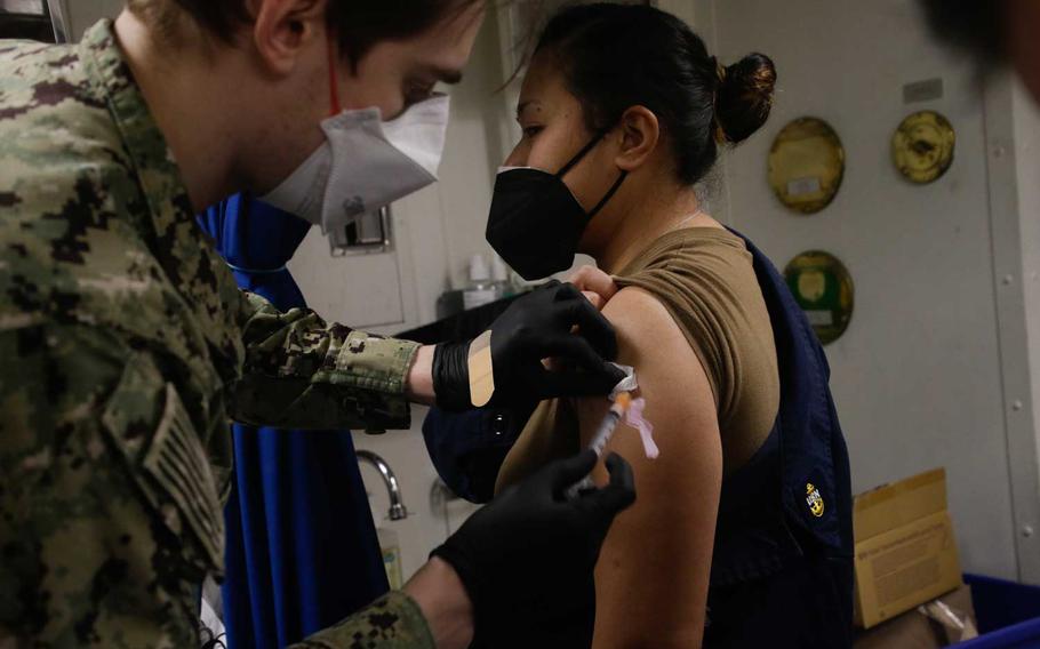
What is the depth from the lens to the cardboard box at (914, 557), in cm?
198.3
